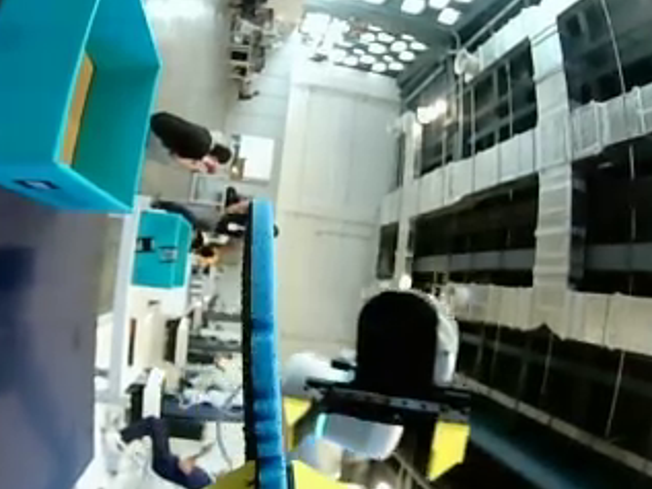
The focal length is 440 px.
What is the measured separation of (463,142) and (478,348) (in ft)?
10.397

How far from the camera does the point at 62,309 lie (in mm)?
716

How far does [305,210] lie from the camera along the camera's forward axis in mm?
7552

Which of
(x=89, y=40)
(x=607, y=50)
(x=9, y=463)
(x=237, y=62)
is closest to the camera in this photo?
(x=9, y=463)

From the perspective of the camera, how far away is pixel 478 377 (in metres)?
5.656

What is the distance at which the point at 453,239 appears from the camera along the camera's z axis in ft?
22.505

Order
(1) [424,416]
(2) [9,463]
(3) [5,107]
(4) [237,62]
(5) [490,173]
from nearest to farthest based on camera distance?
(1) [424,416] → (3) [5,107] → (2) [9,463] → (5) [490,173] → (4) [237,62]

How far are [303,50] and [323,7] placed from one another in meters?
1.048

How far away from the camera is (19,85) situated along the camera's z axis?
349 millimetres

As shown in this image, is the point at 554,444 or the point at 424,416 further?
the point at 554,444

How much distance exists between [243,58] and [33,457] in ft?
25.607

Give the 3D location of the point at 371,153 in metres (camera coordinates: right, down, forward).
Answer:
(0.848, -1.692, 7.903)

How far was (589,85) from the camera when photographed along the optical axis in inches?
167.03

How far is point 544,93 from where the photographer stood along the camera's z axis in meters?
4.786

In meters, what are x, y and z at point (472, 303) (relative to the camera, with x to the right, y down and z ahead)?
(2.089, 0.787, 5.918)

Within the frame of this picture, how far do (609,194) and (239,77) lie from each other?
6.164m

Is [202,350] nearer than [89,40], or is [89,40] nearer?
[89,40]

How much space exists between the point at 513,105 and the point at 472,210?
5.676ft

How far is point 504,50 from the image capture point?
560.1cm

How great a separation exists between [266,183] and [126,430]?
501.2cm

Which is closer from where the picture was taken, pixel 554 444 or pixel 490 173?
pixel 554 444

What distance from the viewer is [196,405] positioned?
3.840 m

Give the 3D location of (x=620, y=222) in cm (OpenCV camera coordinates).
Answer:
(322.2, -33.8, 397.3)
